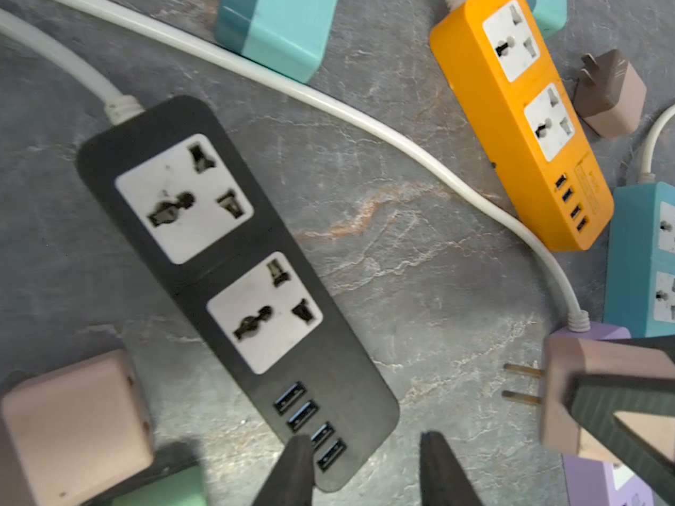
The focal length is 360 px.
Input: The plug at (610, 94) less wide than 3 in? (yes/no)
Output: Yes.
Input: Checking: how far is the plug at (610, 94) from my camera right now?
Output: Its depth is about 25.2 cm.
